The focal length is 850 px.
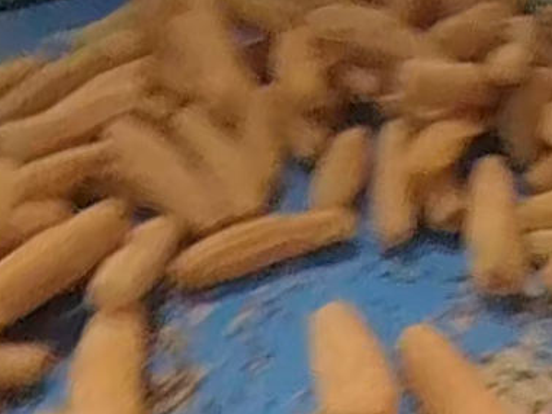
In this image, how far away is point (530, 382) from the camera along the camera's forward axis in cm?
101.5

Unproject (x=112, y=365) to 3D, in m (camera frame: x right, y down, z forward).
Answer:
(-0.187, 0.187, 1.053)

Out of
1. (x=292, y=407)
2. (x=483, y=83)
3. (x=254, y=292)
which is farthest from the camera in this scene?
(x=483, y=83)

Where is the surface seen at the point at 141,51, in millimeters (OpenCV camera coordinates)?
(-215, -258, 1470)

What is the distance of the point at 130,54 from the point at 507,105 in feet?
2.075

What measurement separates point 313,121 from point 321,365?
0.608m

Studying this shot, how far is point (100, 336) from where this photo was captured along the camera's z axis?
1082 millimetres

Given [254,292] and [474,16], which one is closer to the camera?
[254,292]

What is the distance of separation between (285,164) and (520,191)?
374 mm

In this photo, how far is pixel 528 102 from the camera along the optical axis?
1.367 metres

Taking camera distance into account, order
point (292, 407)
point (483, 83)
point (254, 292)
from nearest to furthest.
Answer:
1. point (292, 407)
2. point (254, 292)
3. point (483, 83)

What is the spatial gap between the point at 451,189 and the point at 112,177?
50.0 cm

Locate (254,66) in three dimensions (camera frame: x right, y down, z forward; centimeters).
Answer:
(-3.2, -24.6, 151.2)

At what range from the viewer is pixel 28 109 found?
1.466 m

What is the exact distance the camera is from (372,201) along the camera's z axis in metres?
1.272

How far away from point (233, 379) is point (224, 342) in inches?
2.55

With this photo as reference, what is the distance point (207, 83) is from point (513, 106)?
1.684ft

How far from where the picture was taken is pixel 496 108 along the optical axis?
4.523ft

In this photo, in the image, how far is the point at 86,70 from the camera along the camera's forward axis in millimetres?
1459

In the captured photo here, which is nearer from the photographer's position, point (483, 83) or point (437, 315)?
point (437, 315)

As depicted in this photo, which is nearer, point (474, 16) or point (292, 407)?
point (292, 407)

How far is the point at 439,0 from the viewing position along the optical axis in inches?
67.73

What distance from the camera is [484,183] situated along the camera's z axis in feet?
4.084
